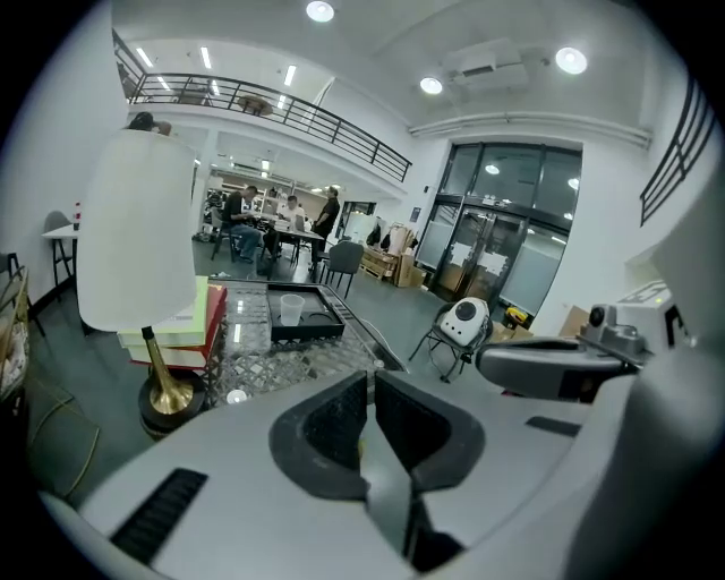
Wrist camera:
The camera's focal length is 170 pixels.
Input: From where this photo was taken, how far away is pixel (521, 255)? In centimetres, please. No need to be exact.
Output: Close to 285 cm.
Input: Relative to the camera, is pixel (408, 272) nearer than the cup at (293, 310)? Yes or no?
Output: No
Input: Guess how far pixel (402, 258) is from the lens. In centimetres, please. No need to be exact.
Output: Pixel (402, 258) sits about 389 cm away.
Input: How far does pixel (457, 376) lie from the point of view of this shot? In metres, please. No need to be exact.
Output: Pixel (457, 376) sits about 1.50 m away.
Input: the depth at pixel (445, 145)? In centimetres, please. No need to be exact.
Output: About 389 cm from the camera.
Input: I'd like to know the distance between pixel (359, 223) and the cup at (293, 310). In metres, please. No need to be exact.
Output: I'd say 6.09 m.
